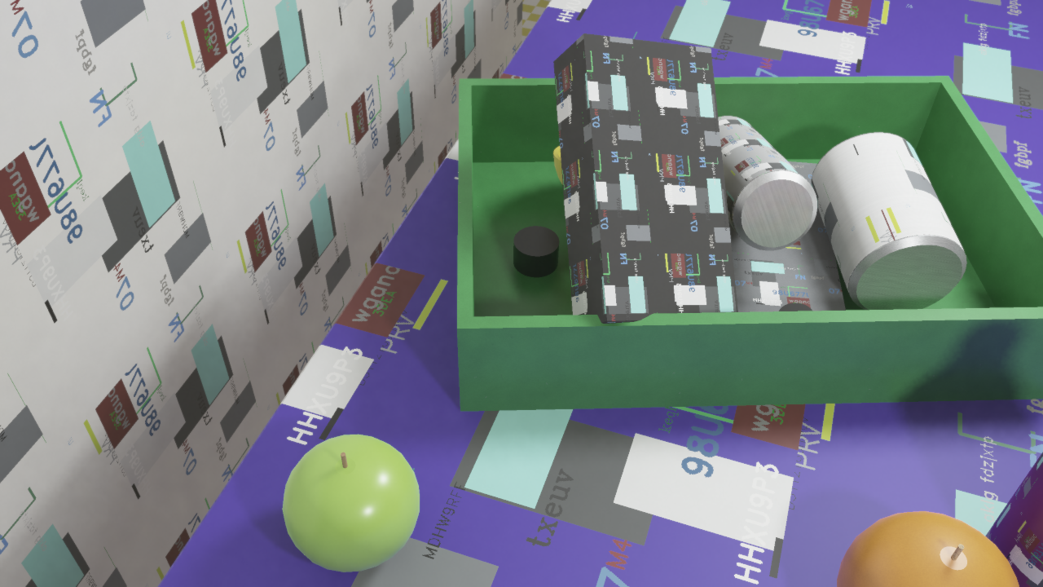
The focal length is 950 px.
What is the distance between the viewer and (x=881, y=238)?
0.596 m

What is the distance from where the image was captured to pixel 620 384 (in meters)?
0.576

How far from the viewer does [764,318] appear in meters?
0.546

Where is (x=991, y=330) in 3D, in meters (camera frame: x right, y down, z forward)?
(0.276, 0.022, 0.556)

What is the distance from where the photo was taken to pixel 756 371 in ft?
1.879

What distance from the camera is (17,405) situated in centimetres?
71.9

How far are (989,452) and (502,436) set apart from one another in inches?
11.63

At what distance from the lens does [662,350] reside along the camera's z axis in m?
0.555

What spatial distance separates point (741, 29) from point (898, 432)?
1.606ft

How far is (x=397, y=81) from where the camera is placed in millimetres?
1258

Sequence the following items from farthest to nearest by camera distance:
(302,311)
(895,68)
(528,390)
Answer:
(302,311)
(895,68)
(528,390)

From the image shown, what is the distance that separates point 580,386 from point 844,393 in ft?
0.547

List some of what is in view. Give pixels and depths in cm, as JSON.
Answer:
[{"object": "box", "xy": [643, 179], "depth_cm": 55.9}, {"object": "cap", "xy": [535, 251], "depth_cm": 65.9}]

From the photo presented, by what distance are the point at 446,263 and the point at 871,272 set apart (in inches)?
11.36

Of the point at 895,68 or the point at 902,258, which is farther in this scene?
the point at 895,68

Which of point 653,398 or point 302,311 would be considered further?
point 302,311

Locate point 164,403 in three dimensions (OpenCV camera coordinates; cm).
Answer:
(-34.4, 10.6, 91.1)

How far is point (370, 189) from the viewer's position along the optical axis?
4.135ft
